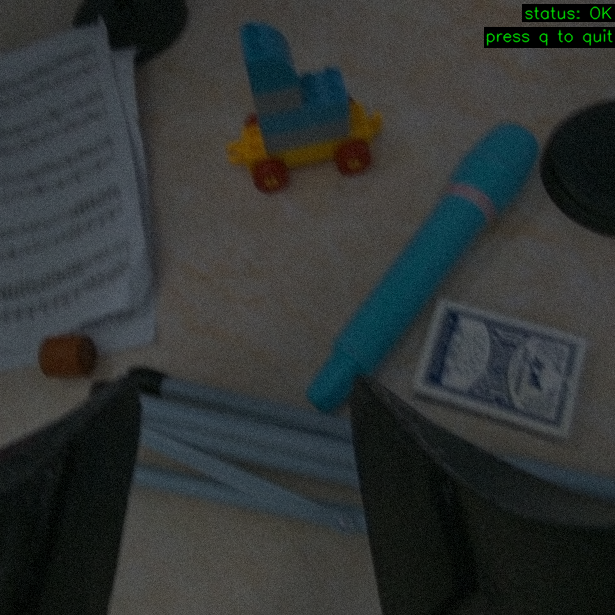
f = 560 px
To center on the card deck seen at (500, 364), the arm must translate right.
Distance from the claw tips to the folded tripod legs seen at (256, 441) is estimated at one hundred sixty-five millimetres.
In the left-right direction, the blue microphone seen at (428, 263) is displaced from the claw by one hundred twelve millimetres to the right.
